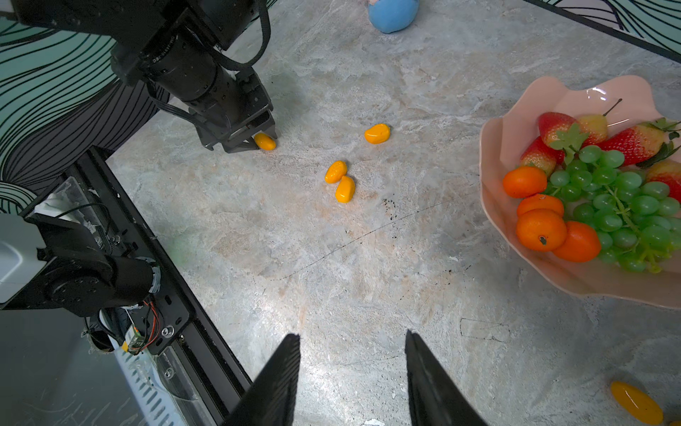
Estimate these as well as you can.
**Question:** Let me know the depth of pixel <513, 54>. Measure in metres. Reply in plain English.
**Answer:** Measured from the camera, pixel <513, 54> is 0.389 metres away.

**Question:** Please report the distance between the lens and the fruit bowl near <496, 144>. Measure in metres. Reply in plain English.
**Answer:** The estimated depth of the fruit bowl near <496, 144> from the camera is 0.300 metres.

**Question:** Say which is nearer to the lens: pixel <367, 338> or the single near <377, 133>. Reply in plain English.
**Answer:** Of the single near <377, 133> and pixel <367, 338>, the one nearer the lens is pixel <367, 338>.

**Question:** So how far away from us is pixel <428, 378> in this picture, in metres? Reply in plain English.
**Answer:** The camera sees pixel <428, 378> at a depth of 0.075 metres.

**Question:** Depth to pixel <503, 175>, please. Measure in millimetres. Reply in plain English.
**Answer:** Pixel <503, 175> has a depth from the camera of 309 millimetres.

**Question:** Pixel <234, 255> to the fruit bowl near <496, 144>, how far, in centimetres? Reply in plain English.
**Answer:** Going straight from pixel <234, 255> to the fruit bowl near <496, 144> covers 38.8 centimetres.

